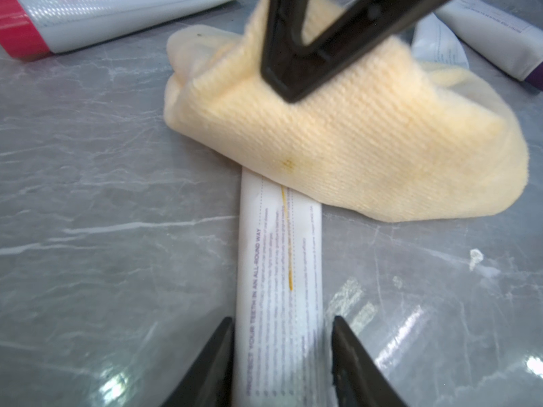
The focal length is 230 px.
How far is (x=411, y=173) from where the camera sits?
0.292 ft

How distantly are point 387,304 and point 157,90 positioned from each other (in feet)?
0.584

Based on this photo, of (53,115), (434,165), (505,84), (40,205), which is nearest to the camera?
(434,165)

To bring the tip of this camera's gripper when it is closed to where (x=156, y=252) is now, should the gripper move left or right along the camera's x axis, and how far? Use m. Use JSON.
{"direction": "left", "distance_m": 0.059}

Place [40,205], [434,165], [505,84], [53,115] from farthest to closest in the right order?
[505,84] → [53,115] → [40,205] → [434,165]

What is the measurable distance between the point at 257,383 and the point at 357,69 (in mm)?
103

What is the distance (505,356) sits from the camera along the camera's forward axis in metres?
0.104

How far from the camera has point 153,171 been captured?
0.127m

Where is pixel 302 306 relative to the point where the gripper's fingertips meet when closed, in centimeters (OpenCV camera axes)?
(0.7, -0.9, -0.1)

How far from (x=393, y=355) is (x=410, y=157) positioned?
0.273 feet

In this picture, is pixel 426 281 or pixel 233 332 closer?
pixel 233 332

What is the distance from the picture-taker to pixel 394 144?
0.258ft

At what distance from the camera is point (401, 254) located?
120 millimetres

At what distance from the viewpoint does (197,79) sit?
8.1 centimetres

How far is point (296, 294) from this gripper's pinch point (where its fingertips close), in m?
0.014

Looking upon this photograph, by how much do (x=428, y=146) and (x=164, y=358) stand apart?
12.6 centimetres

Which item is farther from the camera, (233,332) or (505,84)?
(505,84)

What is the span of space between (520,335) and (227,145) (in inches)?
6.61

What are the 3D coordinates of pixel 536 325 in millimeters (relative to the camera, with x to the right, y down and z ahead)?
(137, 59, 111)

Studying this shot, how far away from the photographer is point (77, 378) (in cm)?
9.1

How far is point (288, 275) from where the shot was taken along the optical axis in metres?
0.099

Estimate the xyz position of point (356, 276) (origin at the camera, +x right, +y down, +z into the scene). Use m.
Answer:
(0.043, 0.034, 0.113)

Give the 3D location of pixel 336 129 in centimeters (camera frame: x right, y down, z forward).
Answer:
(2.3, -2.4, 7.8)

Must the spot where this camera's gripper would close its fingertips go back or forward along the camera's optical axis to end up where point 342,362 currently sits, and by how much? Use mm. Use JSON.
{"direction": "back", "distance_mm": 17}

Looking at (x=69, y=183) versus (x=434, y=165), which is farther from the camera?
(x=69, y=183)

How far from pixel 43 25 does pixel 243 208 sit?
0.155m

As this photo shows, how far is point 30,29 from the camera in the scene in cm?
13.6
